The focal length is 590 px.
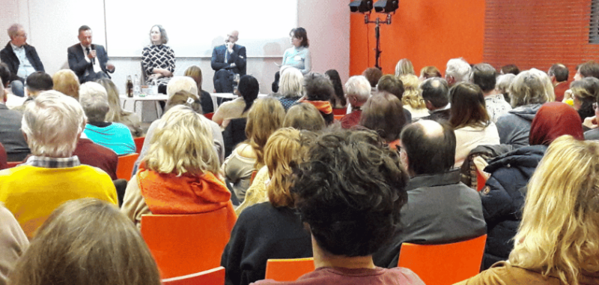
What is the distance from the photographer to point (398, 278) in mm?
1341

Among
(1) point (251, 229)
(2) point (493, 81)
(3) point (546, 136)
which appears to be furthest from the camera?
(2) point (493, 81)

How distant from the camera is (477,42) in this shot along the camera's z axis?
9.35m

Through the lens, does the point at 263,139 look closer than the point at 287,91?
Yes

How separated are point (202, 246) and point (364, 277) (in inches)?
58.6

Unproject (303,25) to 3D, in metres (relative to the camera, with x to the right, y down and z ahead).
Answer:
(0.08, -2.23, 11.26)

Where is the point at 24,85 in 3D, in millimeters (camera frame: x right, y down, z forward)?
(-4038, -830, 8609)

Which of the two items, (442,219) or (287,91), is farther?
(287,91)

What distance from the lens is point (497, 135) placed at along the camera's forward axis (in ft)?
13.0

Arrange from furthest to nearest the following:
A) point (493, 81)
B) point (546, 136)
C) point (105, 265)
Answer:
point (493, 81) → point (546, 136) → point (105, 265)

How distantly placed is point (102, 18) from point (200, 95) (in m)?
4.13

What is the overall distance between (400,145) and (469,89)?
143 centimetres

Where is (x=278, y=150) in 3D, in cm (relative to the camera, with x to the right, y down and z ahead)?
(-8, 3, 240)

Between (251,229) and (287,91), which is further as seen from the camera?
(287,91)

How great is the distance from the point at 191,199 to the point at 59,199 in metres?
0.57

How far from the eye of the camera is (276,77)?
9773mm

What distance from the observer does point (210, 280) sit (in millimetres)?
1879

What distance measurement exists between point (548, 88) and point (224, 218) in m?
2.88

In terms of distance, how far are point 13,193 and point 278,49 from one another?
8.82 m

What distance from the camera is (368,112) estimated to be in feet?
12.8

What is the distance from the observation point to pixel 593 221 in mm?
1474

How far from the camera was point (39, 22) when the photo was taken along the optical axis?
34.4 ft

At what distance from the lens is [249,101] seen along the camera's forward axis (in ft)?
17.5
